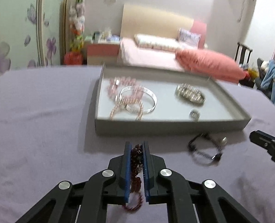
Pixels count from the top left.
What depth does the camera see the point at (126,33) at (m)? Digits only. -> 1.92
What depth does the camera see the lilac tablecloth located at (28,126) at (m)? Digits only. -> 0.19
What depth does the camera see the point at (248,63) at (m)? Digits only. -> 2.01
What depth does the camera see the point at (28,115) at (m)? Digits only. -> 0.21
